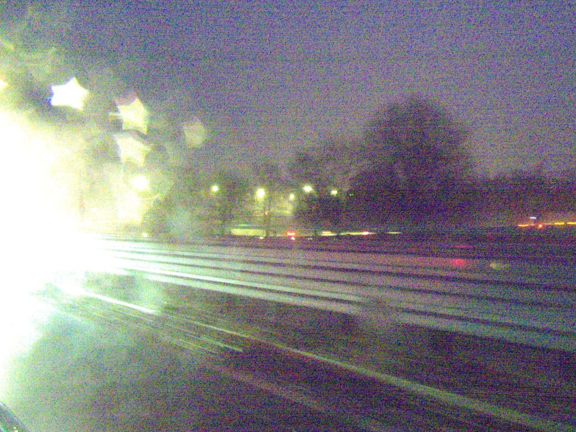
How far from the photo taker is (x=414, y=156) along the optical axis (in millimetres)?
31706

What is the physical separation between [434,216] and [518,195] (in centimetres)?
3354

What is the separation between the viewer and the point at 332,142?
3823cm

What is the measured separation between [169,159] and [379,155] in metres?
29.3

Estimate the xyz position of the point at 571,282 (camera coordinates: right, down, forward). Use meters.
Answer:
(2.00, 0.46, 2.66)

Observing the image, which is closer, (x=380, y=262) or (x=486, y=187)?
(x=380, y=262)

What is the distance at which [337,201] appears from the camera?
39174 mm

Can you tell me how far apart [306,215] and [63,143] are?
29.2 m

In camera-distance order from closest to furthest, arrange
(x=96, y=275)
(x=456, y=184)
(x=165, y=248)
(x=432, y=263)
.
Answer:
(x=432, y=263)
(x=165, y=248)
(x=96, y=275)
(x=456, y=184)

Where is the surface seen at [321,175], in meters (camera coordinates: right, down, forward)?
(3.28, -3.82, 38.37)

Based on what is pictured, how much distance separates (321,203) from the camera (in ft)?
127

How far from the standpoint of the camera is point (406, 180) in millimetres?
34805

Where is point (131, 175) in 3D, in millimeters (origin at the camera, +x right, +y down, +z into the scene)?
(-24860, -6315, 64544)

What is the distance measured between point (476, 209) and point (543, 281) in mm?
34089

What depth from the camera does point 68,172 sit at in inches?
1858

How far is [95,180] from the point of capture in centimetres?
4903

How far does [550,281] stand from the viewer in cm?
276

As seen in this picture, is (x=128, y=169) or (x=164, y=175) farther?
(x=128, y=169)

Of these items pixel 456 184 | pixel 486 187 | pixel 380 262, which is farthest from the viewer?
pixel 486 187

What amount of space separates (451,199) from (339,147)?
441 inches

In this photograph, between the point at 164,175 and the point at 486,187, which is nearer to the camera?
the point at 486,187

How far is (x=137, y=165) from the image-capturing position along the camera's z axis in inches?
2114

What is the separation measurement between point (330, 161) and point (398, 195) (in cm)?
770
